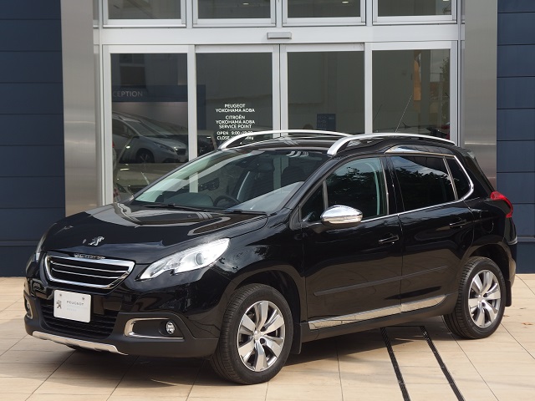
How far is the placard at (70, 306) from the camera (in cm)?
798.2
